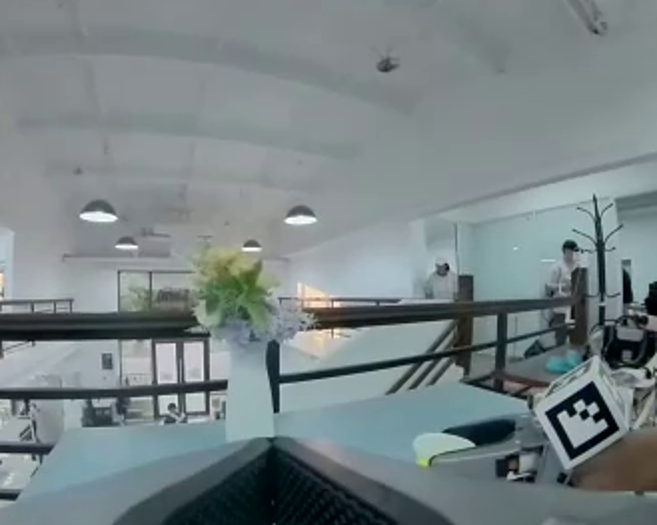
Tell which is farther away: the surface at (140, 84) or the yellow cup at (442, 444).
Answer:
the surface at (140, 84)
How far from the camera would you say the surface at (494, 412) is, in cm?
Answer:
74.3 cm
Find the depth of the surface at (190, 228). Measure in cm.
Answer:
601.6 cm
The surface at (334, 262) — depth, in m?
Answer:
5.868 m
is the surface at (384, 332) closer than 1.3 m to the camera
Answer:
no
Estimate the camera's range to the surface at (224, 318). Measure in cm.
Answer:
46.4 cm
